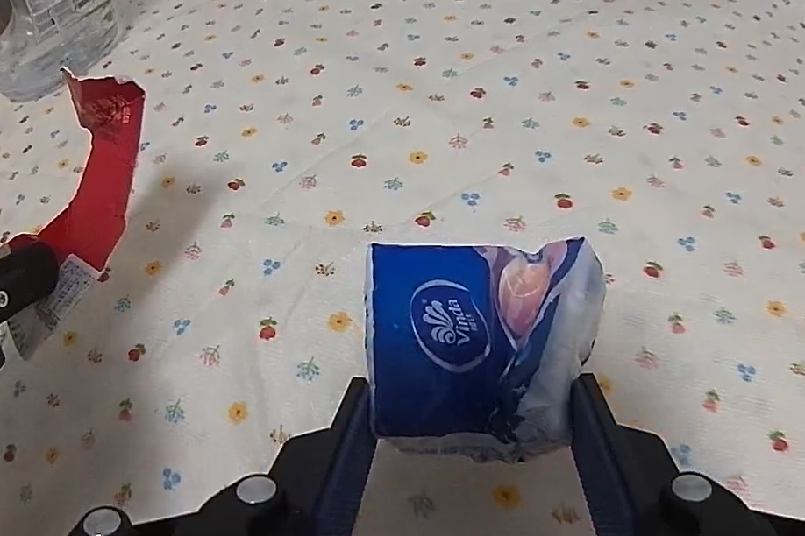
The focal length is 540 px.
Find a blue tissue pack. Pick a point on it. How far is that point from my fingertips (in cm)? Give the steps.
Where the fingertips would meet: at (472, 398), depth: about 12.9 cm
Blue tissue pack: at (480, 338), depth: about 12.0 cm
Forward = object depth - fingertip depth = 12.0 - 12.9 = -0.9 cm
Right of the fingertips: about 0.2 cm
Down from the fingertips: about -1.7 cm
Straight-line distance = sqrt(forward^2 + right^2 + down^2) = sqrt((-0.9)^2 + 0.2^2 + (-1.7)^2) = 1.9 cm
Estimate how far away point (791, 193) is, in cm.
22.5
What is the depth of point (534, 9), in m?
0.326
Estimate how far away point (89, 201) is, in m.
0.165
